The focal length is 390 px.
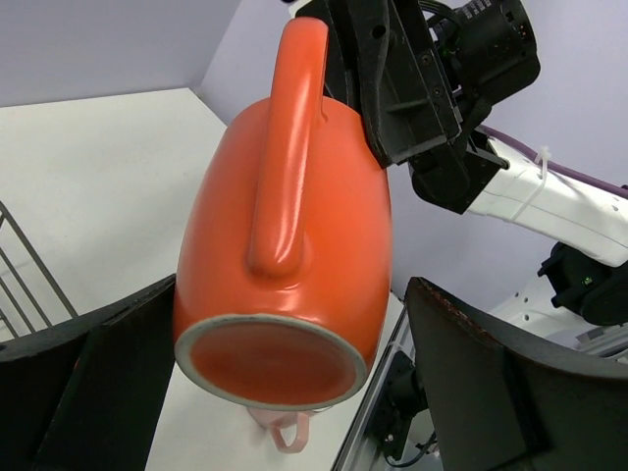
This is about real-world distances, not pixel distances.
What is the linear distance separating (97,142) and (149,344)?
24.42 inches

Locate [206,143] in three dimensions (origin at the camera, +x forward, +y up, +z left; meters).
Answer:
(0.790, 0.194, 0.218)

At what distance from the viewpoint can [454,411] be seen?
9.9 cm

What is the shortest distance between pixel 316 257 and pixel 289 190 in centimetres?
1.9

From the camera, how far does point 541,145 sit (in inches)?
25.87

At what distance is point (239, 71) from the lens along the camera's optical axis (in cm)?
85.9

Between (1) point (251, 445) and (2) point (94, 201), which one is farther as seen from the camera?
(2) point (94, 201)

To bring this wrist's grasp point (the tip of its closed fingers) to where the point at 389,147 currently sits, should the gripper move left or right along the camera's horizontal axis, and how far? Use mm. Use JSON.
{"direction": "right", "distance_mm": 37}

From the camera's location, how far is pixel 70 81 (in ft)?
2.021

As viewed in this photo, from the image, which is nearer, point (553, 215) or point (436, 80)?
point (436, 80)

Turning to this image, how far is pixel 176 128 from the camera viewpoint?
762 millimetres

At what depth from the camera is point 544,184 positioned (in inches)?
13.11

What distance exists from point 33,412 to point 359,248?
82 millimetres

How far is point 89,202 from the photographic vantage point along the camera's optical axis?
54.7 cm

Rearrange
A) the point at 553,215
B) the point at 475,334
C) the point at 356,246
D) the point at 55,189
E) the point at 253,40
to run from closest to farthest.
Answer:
the point at 475,334 < the point at 356,246 < the point at 553,215 < the point at 55,189 < the point at 253,40

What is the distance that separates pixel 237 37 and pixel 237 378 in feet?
2.853

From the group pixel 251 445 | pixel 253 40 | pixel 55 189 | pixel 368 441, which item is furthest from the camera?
pixel 253 40

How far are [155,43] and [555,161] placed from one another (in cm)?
74.4

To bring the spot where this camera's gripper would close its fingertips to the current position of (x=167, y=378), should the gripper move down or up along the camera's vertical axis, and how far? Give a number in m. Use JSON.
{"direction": "down", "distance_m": 0.029}

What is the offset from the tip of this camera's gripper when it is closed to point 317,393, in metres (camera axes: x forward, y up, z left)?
(-0.031, -0.031, -0.007)

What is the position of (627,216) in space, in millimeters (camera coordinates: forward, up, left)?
(358, 20, -297)

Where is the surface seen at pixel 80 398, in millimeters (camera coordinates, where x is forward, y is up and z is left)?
(81, -34, 49)

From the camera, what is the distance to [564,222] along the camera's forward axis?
0.360m

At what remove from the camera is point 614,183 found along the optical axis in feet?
2.075

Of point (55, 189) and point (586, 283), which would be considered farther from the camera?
point (55, 189)

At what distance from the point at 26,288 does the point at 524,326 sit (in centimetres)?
58.5

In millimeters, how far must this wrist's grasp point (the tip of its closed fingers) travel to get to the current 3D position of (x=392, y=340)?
660
